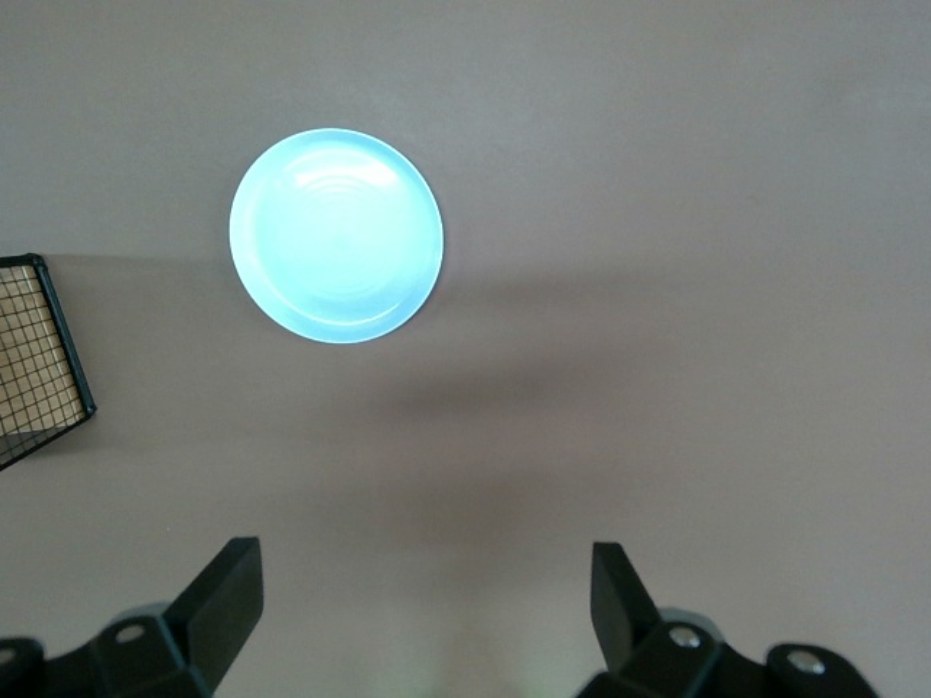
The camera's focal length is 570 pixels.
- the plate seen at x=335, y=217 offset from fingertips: Left: 10.5cm, up: 13.9cm and forward: 35.7cm.
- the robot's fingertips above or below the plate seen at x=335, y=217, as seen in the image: Below.
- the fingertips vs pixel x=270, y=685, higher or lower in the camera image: Higher.
